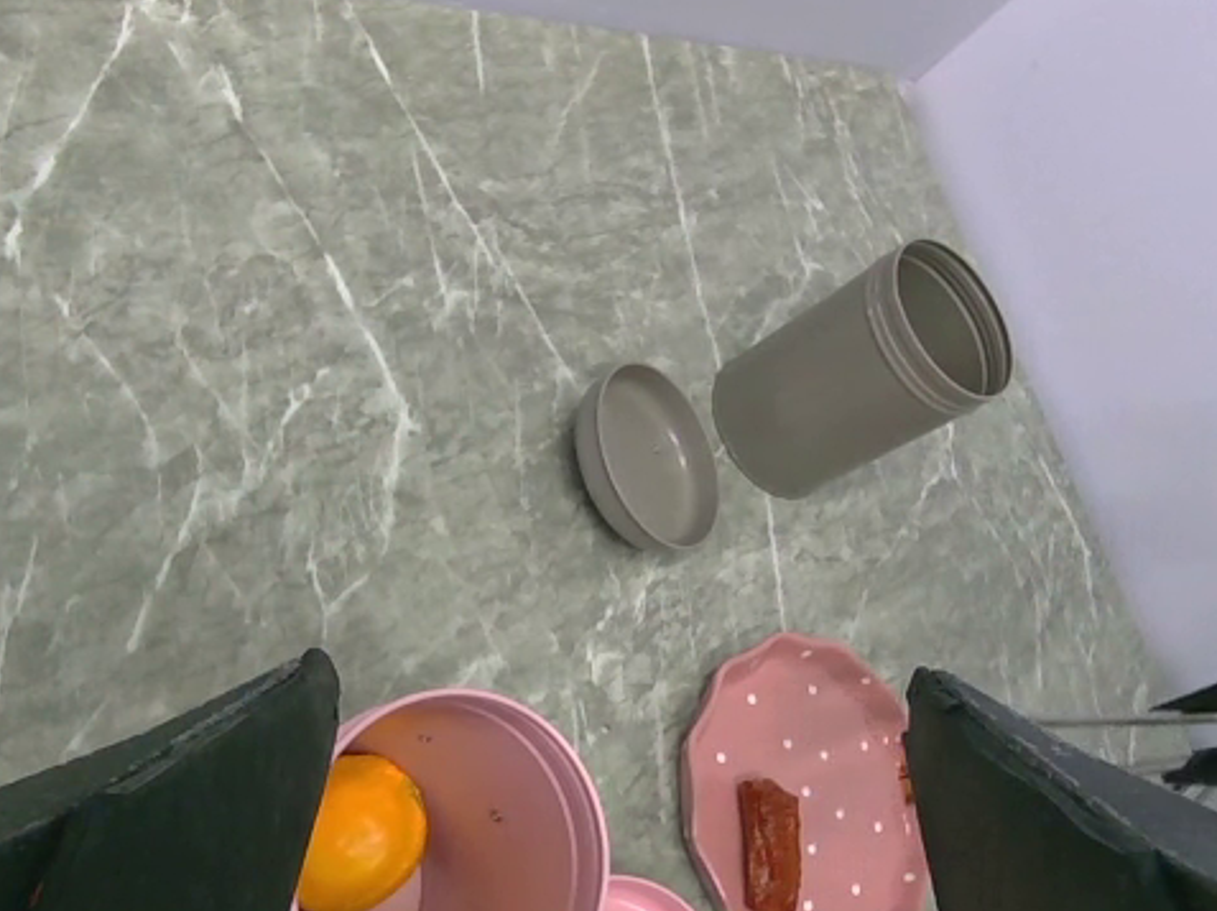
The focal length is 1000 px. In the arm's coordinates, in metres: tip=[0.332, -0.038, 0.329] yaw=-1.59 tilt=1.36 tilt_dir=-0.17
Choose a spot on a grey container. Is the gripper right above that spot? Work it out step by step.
Grey container: at (891, 358)
Spot straight below the gripper: (177, 883)
Error right in the picture: about 0.283 m
Error up in the picture: about 0.285 m
Picture right, in the arm's axes = (cos(yaw), sin(yaw)) = (cos(-1.59), sin(-1.59)) = (-0.019, -1.000)
Picture up, in the arm's axes = (-sin(yaw), cos(yaw)) = (1.000, -0.019)
Move = error right * picture right + error up * picture up = 0.283 * (-0.019, -1.000) + 0.285 * (1.000, -0.019) = (0.280, -0.288) m
New position = tip + move = (0.332, -0.038) + (0.280, -0.288) = (0.612, -0.326) m
Distance to move = sqrt(0.280^2 + (-0.288)^2) = 0.402 m
Lined up (within 0.02 m)? 0.402 >= 0.02, so no
